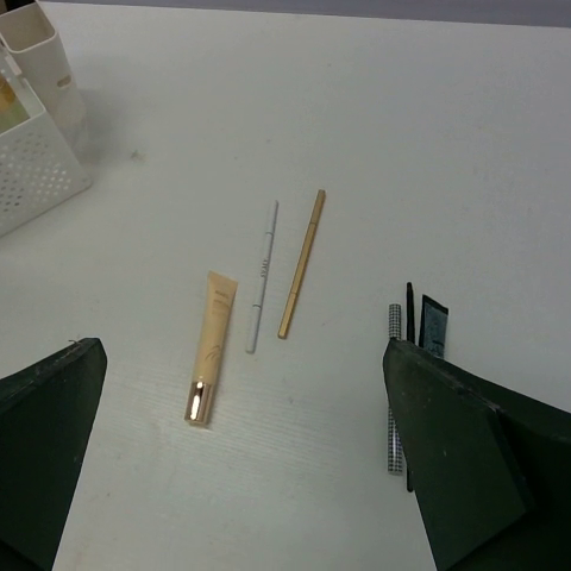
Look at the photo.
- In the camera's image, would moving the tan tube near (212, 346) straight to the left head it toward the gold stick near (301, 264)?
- no
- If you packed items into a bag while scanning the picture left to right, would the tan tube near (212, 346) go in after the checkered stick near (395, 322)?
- no
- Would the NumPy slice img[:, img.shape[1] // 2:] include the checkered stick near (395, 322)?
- yes
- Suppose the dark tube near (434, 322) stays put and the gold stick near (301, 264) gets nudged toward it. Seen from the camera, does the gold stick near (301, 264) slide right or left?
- right
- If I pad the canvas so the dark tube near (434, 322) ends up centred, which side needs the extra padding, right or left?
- right
